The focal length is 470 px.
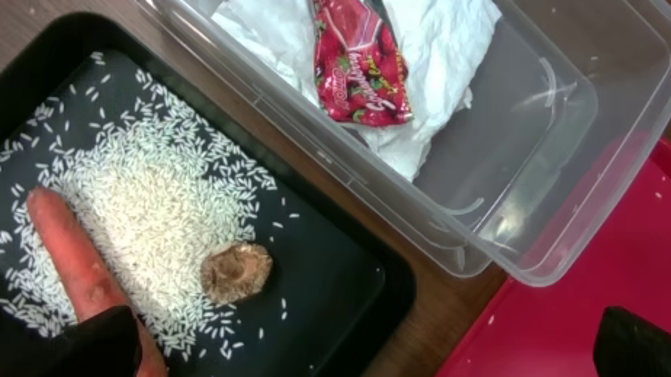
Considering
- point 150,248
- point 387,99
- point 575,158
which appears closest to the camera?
point 387,99

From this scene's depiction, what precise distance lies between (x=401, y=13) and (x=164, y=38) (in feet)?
0.518

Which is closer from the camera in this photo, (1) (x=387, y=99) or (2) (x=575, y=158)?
(1) (x=387, y=99)

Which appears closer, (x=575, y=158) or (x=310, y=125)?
(x=310, y=125)

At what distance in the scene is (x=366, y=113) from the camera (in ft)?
0.925

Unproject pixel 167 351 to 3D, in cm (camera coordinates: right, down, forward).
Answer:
(-10.7, 10.4, 31.5)

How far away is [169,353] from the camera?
12.42 inches

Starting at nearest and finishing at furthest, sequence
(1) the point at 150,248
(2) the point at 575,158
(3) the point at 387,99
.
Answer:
1. (3) the point at 387,99
2. (1) the point at 150,248
3. (2) the point at 575,158

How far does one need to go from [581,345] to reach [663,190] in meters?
0.147

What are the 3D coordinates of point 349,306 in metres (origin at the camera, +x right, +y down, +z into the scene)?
(0.010, 0.083, 0.335)

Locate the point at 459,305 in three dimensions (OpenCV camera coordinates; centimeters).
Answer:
(9.3, 8.7, 35.0)

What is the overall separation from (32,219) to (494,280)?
309 mm

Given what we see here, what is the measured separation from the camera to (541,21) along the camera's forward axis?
0.338m

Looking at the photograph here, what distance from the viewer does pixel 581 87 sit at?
352 mm

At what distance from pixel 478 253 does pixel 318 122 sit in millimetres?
174

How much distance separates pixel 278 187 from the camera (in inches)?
12.81

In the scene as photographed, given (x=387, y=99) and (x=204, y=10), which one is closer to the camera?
(x=387, y=99)

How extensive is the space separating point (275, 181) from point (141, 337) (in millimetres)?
126

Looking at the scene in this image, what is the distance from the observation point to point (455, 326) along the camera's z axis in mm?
350

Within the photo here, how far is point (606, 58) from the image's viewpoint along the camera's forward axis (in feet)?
1.054

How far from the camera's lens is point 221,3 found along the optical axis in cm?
32.1

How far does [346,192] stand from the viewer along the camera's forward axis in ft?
1.097

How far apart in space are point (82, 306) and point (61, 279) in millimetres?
21
